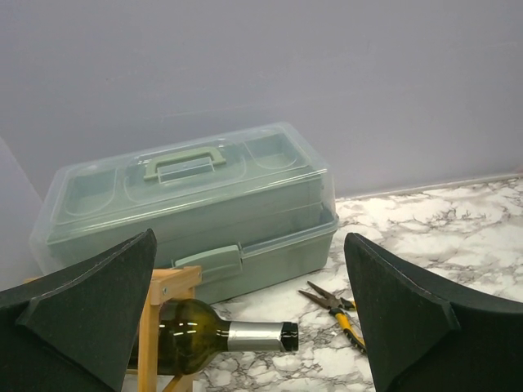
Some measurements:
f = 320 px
To slide the pliers at [335, 304] toward the bottle at [193, 334], which way should I push it, right or left, from the camera's view? Answer in JSON. Answer: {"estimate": "left"}
Pushing the pliers at [335, 304] in a straight line until it touches the bottle at [193, 334]: which way does the pliers at [335, 304] travel in the camera's view, right or left? Answer in JSON. Answer: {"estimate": "left"}
